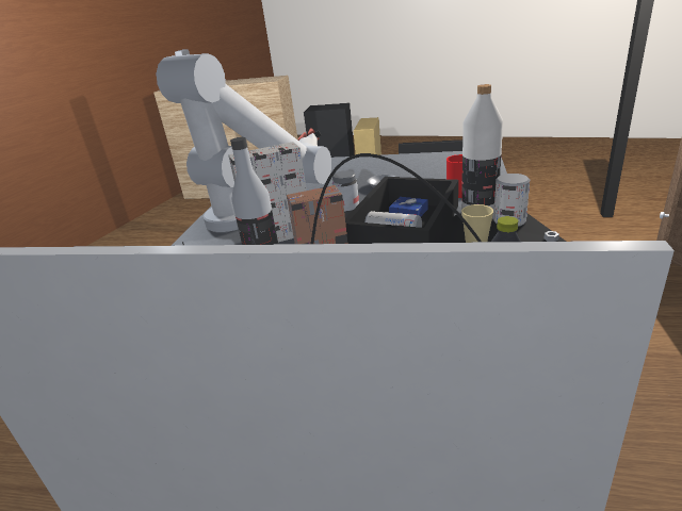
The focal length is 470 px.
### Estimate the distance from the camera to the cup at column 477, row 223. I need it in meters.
1.013 m

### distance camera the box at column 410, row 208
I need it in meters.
1.193 m

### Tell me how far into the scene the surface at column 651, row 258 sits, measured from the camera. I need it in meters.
0.440 m

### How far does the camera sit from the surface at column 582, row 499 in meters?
0.618 m

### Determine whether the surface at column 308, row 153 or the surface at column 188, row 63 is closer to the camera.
the surface at column 188, row 63

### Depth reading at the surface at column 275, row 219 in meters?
1.146 m

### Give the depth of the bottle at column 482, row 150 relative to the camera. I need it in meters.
1.072 m

